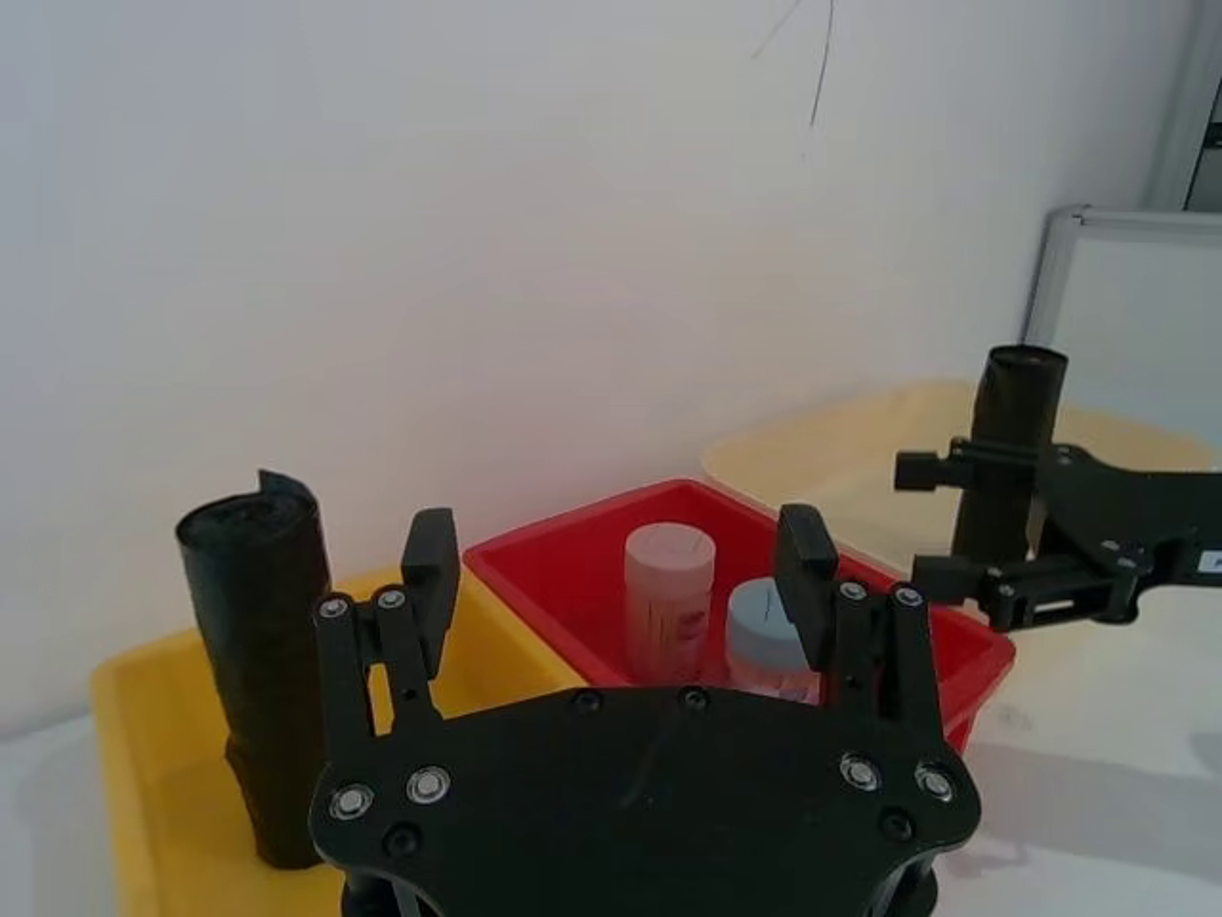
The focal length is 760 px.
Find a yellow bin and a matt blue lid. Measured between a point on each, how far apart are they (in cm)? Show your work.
Yellow bin: at (180, 830), depth ~ 33.5 cm
Matt blue lid: at (760, 635), depth ~ 34.5 cm
Gap in the image plane ~ 27.6 cm
Depth gap = 34.5 - 33.5 = 1.0 cm
Straight-line distance = sqrt(gap in the image plane**2 + depth gap**2) = sqrt(27.6**2 + 1.0**2) = 27.6 cm
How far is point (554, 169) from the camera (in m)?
0.483
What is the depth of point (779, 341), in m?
0.656
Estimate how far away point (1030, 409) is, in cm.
41.4
